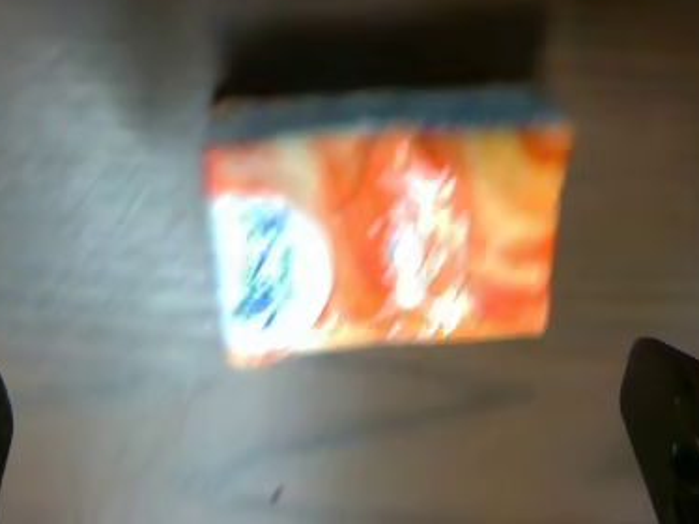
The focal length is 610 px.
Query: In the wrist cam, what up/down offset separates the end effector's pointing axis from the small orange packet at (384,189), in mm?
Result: 20 mm up
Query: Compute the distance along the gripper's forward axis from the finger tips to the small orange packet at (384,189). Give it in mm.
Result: approx. 38 mm
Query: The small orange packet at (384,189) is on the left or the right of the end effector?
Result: right
